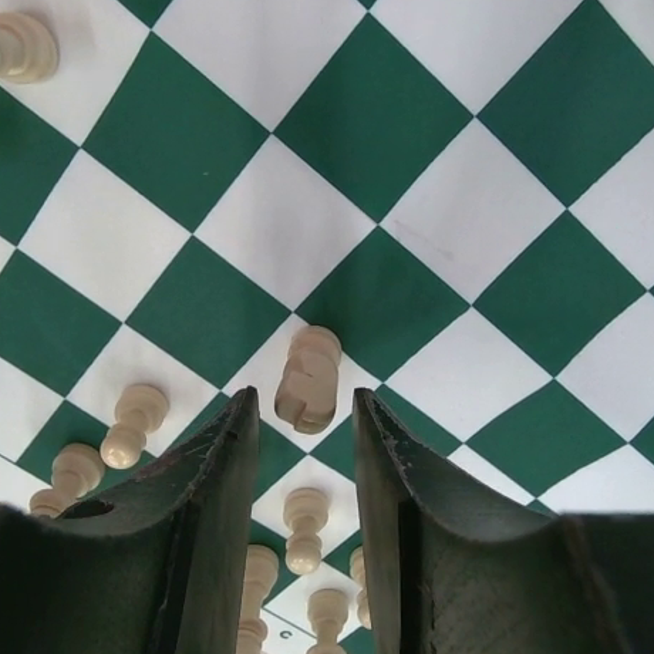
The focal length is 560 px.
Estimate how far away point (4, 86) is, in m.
0.14
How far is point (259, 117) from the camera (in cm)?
14.4
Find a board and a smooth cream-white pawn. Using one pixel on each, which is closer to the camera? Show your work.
Board: at (505, 181), depth ≈ 15.0 cm
Smooth cream-white pawn: at (141, 408), depth ≈ 17.6 cm
Compare the depths: 15.0 < 17.6
Closer: board
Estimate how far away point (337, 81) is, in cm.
14.0
